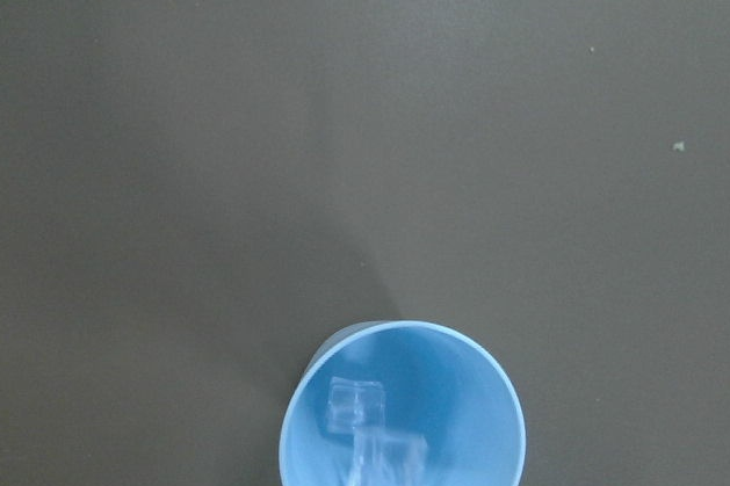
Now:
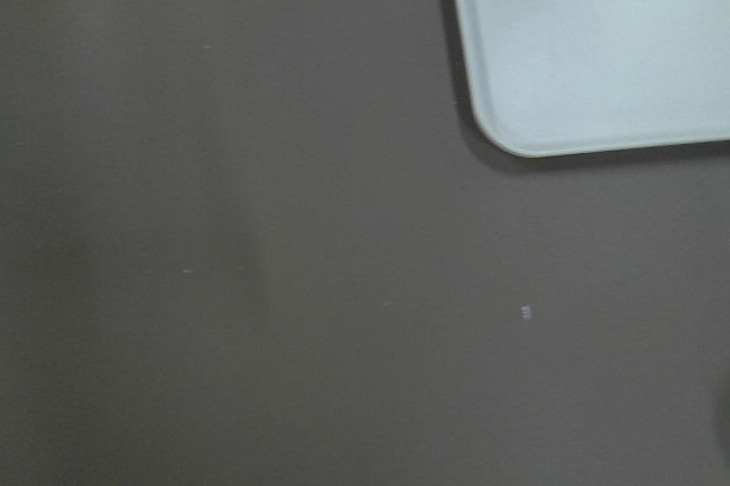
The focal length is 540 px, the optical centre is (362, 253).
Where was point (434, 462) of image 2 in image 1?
out of view
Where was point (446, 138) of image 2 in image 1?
out of view
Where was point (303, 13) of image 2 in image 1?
out of view
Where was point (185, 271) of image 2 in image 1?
out of view
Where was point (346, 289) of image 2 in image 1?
out of view
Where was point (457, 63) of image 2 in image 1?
out of view
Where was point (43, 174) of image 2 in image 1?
out of view
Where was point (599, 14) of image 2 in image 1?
out of view
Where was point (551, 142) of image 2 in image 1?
out of view
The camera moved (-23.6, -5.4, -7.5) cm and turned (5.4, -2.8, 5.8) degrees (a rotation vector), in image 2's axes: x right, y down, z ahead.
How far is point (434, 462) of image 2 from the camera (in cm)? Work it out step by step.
Match in image 1: out of view, so can't triangulate
Depth by eye: about 29.7 cm
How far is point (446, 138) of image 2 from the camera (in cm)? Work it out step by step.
Match in image 1: out of view, so can't triangulate
Depth by eye: about 31.8 cm
